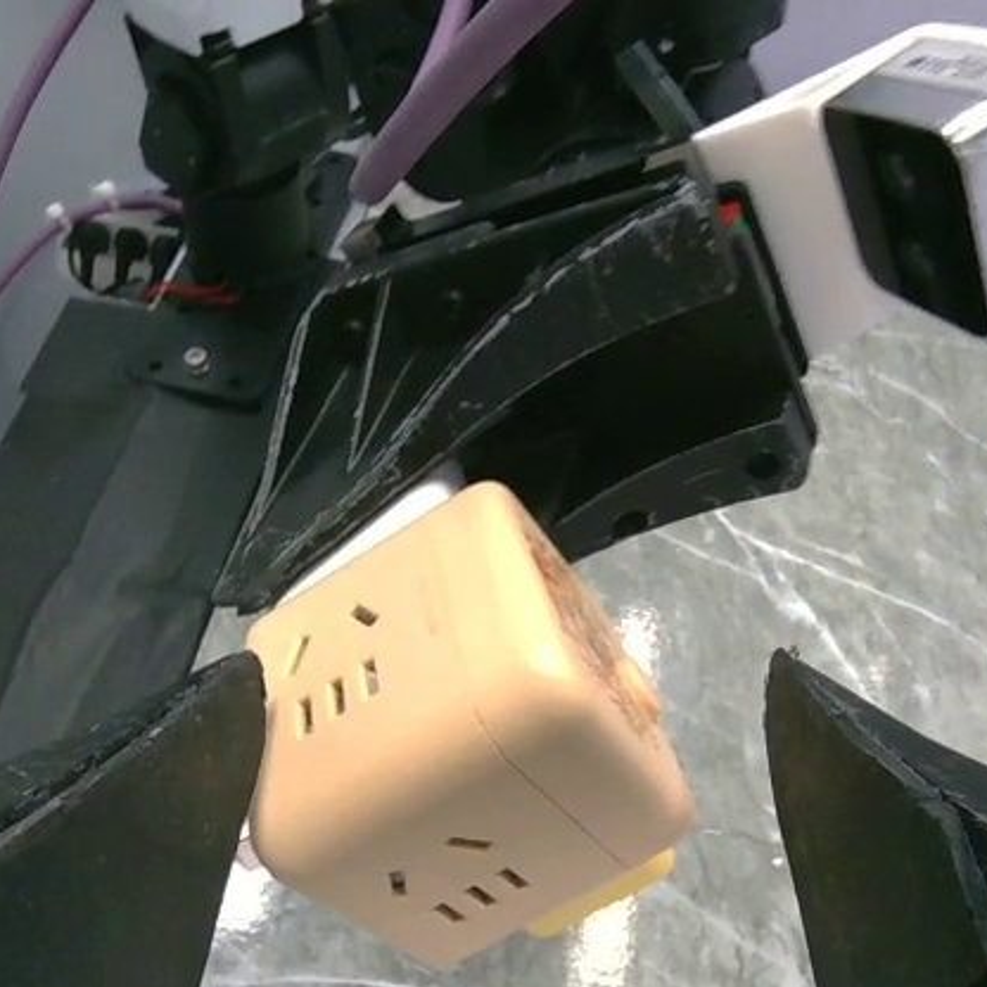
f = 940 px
The Euclidean distance from the gripper fingertips to the beige socket cube is 21 millimetres.
